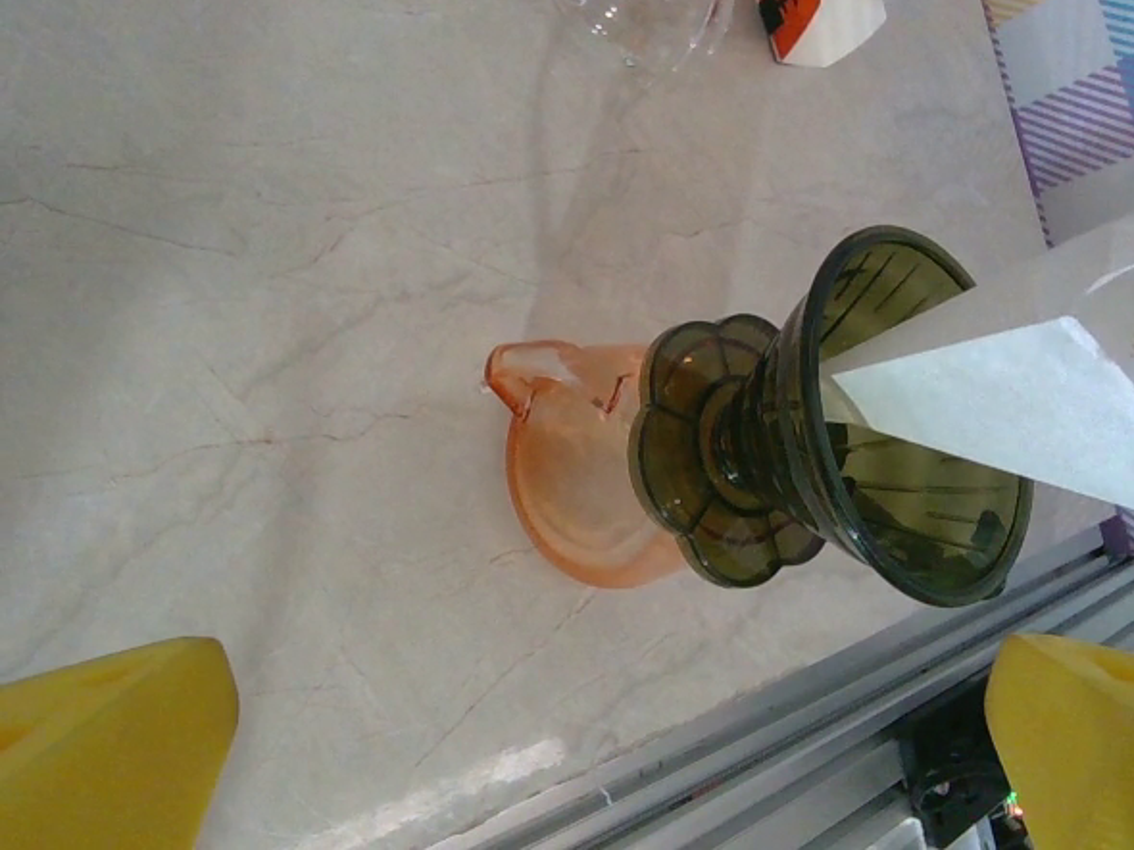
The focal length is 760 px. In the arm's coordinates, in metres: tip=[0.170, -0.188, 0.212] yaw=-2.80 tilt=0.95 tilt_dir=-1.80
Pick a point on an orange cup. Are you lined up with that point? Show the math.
Orange cup: pixel (567, 485)
Where the gripper would land if it went straight down: (239, 644)
Error right in the picture ≈ 0.114 m
Error up in the picture ≈ 0.061 m
Picture right, in the arm's axes = (cos(yaw), sin(yaw)) = (cos(-2.80), sin(-2.80)) = (-0.942, -0.335)
Picture up, in the arm's axes = (-sin(yaw), cos(yaw)) = (0.335, -0.942)
Move = error right · picture right + error up · picture up = 0.114 · (-0.942, -0.335) + 0.061 · (0.335, -0.942) = (-0.087, -0.096) m
New position = tip + move = (0.170, -0.188) + (-0.087, -0.096) = (0.083, -0.284) m
Distance to move = √((-0.087)² + (-0.096)²) = 0.130 m
Lined up (within 0.02 m)? 0.130 ≥ 0.02, so no
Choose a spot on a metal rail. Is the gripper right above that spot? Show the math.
Metal rail: pixel (769, 754)
Where the gripper would land if it went straight down: (239, 644)
Error right in the picture ≈ 0.247 m
Error up in the picture ≈ -0.056 m
Picture right, in the arm's axes = (cos(yaw), sin(yaw)) = (cos(-2.80), sin(-2.80)) = (-0.942, -0.335)
Picture up, in the arm's axes = (-sin(yaw), cos(yaw)) = (0.335, -0.942)
Move = error right · picture right + error up · picture up = 0.247 · (-0.942, -0.335) + (-0.056) · (0.335, -0.942) = (-0.251, -0.030) m
New position = tip + move = (0.170, -0.188) + (-0.251, -0.030) = (-0.081, -0.218) m
Distance to move = √((-0.251)² + (-0.030)²) = 0.253 m
Lined up (within 0.02 m)? 0.253 ≥ 0.02, so no
